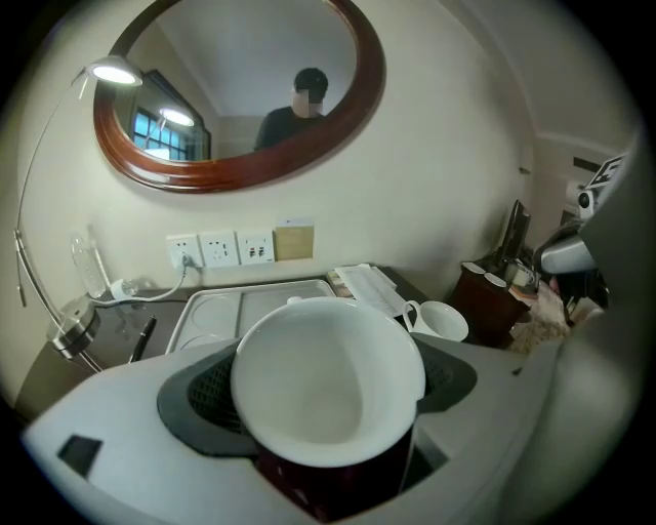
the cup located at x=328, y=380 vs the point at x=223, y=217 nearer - The cup located at x=328, y=380.
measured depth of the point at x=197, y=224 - 30.3 cm.
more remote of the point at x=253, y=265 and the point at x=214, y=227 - The point at x=253, y=265.
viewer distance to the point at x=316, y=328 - 9.6 cm.
